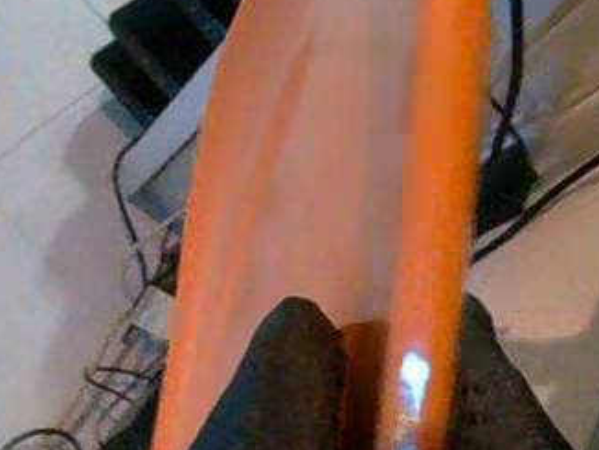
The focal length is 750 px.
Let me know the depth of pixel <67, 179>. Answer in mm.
Roughly 877 mm.
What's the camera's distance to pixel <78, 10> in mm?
Roughly 948 mm.
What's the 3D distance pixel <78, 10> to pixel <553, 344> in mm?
Roughly 792 mm.
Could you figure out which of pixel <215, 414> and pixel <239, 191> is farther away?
Pixel <239, 191>.
